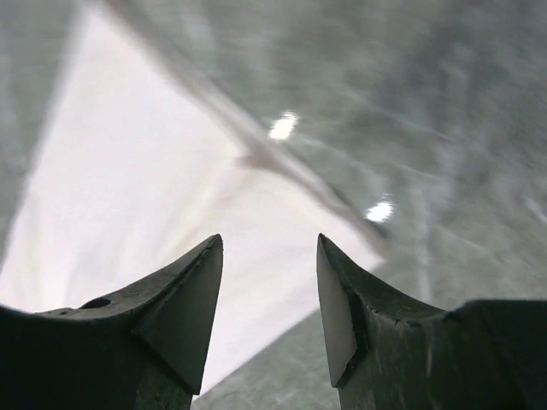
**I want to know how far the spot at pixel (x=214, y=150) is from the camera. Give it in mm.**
224 millimeters

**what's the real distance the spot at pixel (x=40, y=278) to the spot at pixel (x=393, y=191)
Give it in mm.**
366 millimeters

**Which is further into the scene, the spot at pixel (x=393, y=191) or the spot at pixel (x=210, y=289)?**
the spot at pixel (x=393, y=191)

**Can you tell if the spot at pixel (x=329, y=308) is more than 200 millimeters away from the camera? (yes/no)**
no

